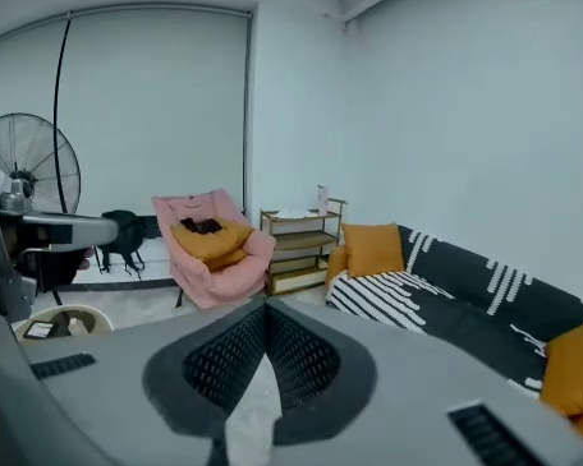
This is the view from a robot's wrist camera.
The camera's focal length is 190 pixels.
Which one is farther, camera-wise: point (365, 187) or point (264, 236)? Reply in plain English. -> Point (365, 187) is further.
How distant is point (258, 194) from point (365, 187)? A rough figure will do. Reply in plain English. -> About 1.1 meters.
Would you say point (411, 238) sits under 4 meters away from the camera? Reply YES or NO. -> YES
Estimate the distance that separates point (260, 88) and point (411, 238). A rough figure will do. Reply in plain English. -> Best guess: 1.8 meters.
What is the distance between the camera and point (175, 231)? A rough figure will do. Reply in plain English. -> Maybe 1.2 meters.
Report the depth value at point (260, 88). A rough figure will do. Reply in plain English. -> It's roughly 1.4 meters from the lens.
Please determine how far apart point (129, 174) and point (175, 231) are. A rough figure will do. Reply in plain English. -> That's roughly 0.9 meters.
